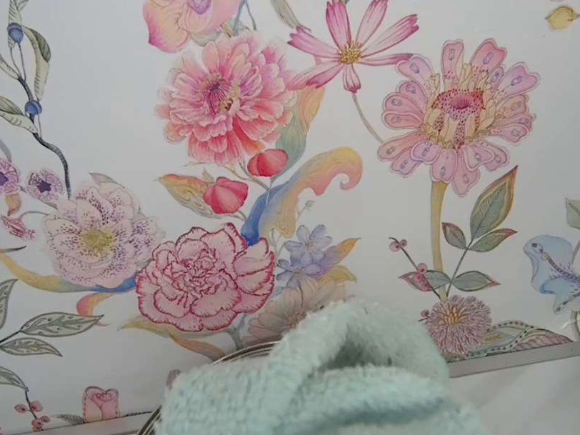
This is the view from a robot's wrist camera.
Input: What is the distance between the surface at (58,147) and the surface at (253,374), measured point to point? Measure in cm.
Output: Just about 40.7 cm.
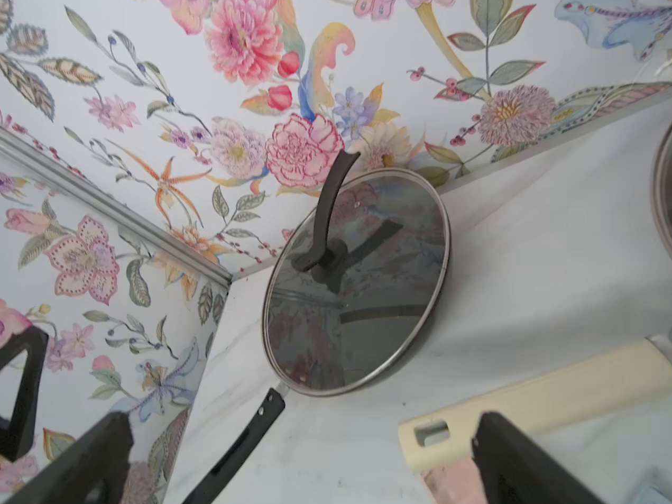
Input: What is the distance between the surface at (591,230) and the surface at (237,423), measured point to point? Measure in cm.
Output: Just about 56.8 cm.
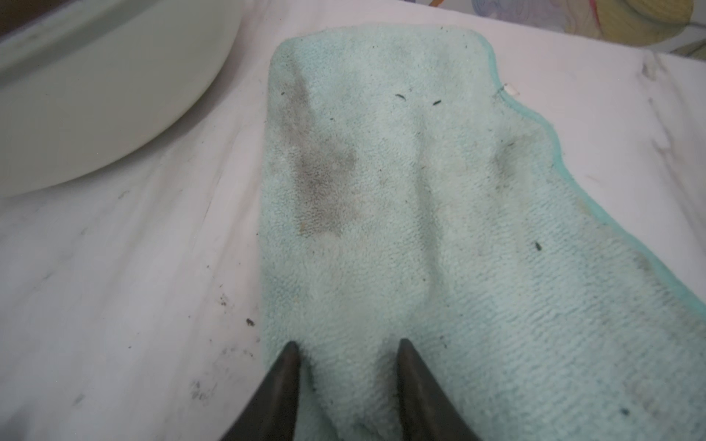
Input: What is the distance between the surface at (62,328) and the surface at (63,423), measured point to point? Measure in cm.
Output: Just about 4.1 cm.
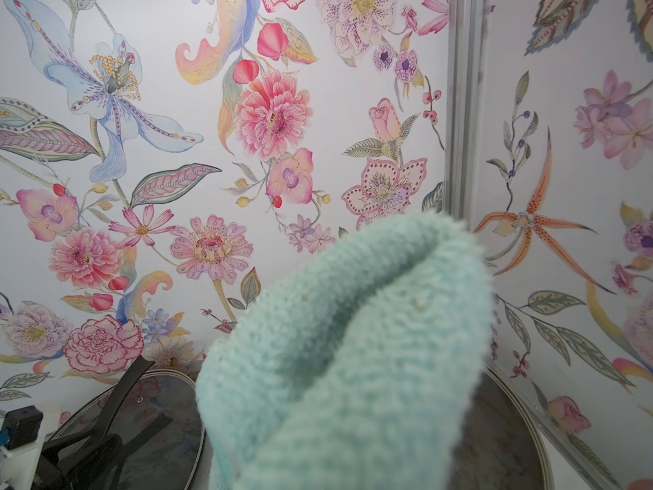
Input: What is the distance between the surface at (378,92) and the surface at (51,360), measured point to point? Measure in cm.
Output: Just about 79.1 cm.
